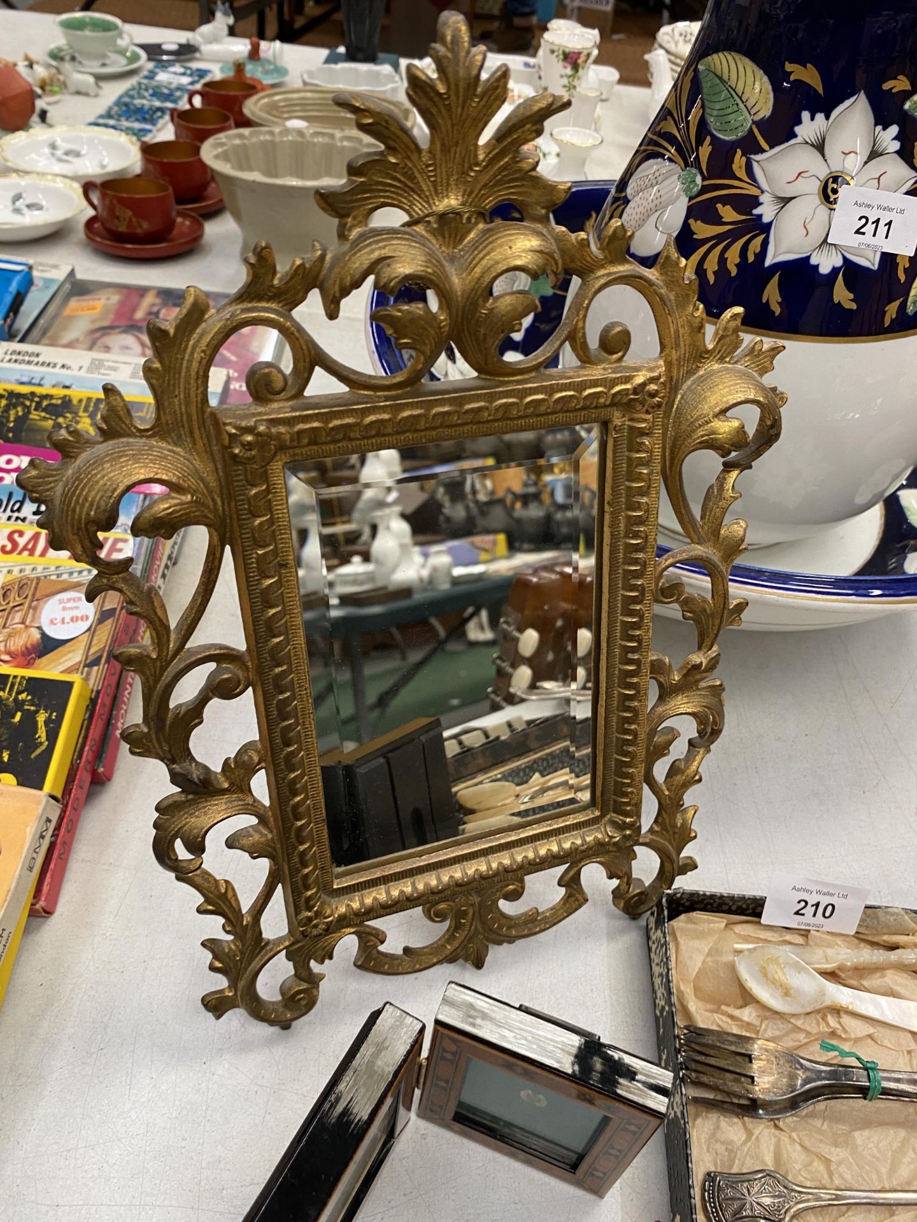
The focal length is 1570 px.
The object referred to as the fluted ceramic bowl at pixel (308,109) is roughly 0.20 m long.
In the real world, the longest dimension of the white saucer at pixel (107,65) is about 0.14 m.
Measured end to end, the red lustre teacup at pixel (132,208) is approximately 0.10 m.
